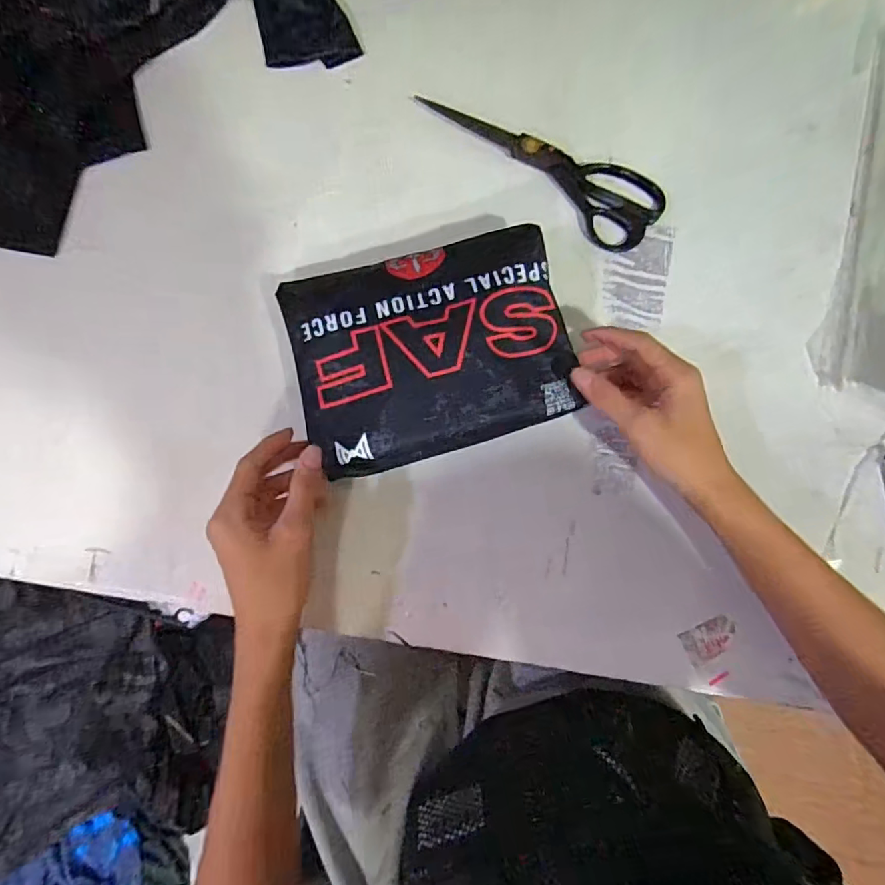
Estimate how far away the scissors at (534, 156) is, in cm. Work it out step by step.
Edge pixels: (424, 97), (618, 253)
Actual size across the line of sight ≈ 22.9 cm
Size in pixels = √((618 − 424)² + (253 − 97)²) = 249 px
Focal length ≈ 510 px
Depth = focal length × actual size / size in pixels = 510 × 22.9 / 249 = 46.9 cm
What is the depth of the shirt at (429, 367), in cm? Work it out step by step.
Edge pixels: (299, 385), (563, 320)
Actual size across the line of sight ≈ 20.7 cm
Size in pixels = √((563 − 299)² + (385 − 320)²) = 272 px
Depth = focal length × actual size / size in pixels = 510 × 20.7 / 272 = 38.8 cm
